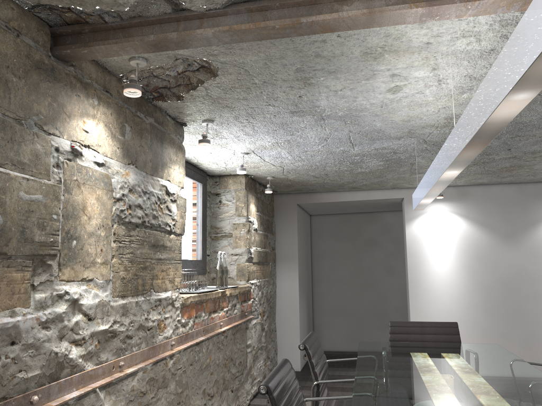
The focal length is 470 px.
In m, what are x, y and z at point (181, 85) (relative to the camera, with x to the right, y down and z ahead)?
(-0.45, -0.60, 2.39)

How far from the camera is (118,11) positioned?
1677 mm

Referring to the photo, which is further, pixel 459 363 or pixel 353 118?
pixel 353 118

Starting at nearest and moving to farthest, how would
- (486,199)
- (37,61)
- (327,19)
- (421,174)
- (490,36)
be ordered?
(327,19) < (37,61) < (490,36) < (421,174) < (486,199)

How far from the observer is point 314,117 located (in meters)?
2.89

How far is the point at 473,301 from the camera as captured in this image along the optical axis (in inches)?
209

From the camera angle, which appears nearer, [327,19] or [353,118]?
[327,19]

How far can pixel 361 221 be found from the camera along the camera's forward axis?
701 cm

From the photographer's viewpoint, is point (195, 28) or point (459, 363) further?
point (459, 363)

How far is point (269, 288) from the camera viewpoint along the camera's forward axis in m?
5.39

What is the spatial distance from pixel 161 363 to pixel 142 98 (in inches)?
55.9

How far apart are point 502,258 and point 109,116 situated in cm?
471

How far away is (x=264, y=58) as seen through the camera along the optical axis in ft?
6.76

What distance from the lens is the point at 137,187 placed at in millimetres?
2345

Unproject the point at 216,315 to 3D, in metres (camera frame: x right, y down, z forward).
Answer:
(-0.40, 0.83, 3.47)

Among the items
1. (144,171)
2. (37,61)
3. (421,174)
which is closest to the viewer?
(37,61)

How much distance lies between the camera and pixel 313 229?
7.14 m

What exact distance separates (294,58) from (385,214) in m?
5.21

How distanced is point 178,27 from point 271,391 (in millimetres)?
1348

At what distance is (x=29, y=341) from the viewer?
1.57m

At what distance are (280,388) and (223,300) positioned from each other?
1.94 metres

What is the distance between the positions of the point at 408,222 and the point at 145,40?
446 cm

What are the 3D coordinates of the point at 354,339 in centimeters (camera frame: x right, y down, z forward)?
(122, 198, 682)
